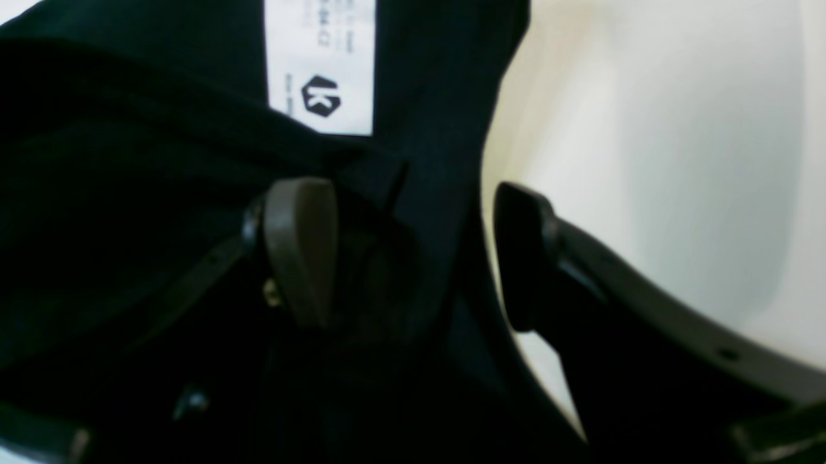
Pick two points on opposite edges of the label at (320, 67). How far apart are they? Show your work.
Real size ≈ 3.3 cm
Opposite edges: (266, 67), (374, 67)
Size in the image = 374 - 266 = 108 px
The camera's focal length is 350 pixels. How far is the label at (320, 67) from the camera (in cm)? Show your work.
Distance = focal length × real size / size in the image = 350 × 3.3 / 108 = 10.7 cm
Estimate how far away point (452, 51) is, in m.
0.105
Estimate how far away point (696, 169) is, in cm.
13.3
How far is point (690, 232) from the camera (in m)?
0.133
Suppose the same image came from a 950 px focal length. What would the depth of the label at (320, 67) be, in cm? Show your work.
Distance = focal length × real size / size in the image = 950 × 3.3 / 108 = 29.0 cm
